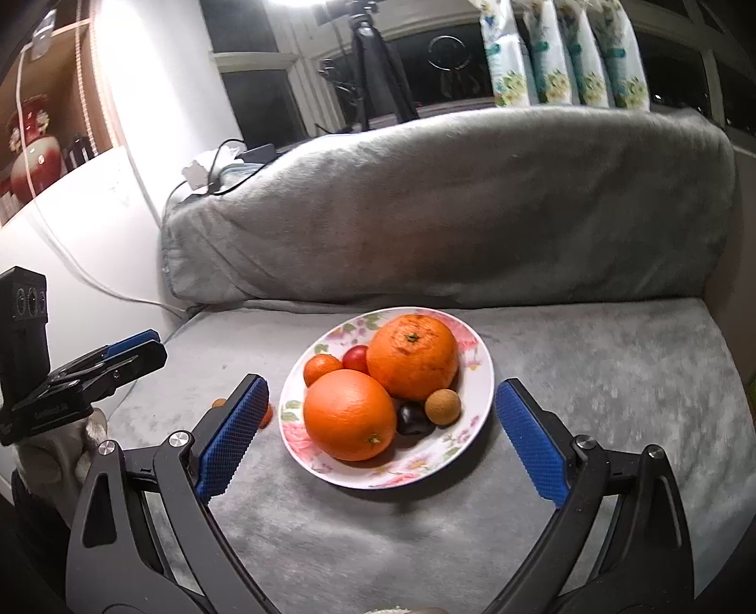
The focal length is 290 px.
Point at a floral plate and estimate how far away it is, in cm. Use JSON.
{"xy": [477, 373], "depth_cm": 20.6}
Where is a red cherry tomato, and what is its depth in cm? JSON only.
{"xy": [356, 358], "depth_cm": 25.1}
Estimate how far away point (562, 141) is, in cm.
17.5
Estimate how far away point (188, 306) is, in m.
0.492
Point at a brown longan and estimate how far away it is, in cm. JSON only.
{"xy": [442, 406], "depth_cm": 18.4}
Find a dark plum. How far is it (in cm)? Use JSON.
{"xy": [412, 419], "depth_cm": 19.4}
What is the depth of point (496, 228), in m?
0.240
